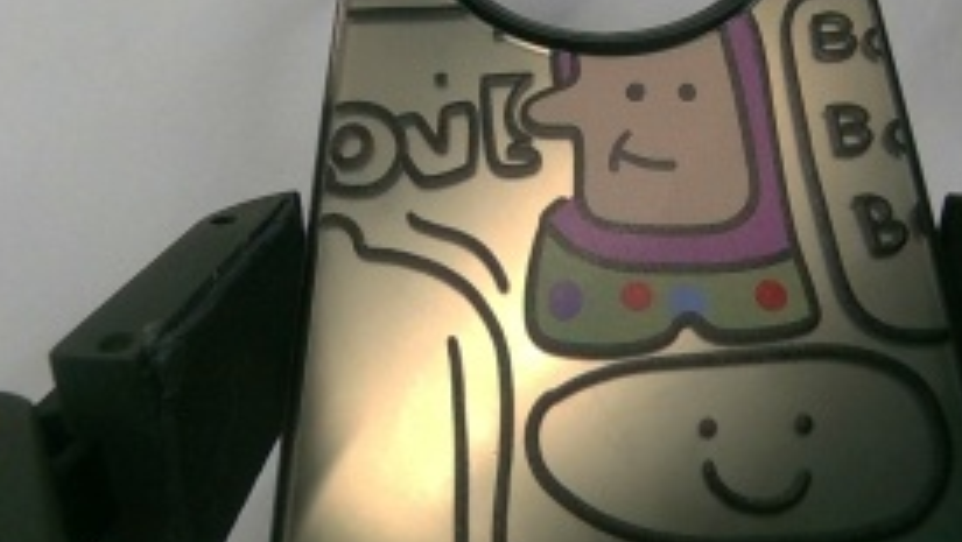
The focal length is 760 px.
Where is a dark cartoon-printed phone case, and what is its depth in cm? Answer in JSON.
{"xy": [634, 442], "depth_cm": 7.5}
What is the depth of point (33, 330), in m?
0.130
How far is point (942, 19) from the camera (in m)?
0.183
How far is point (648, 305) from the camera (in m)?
0.080
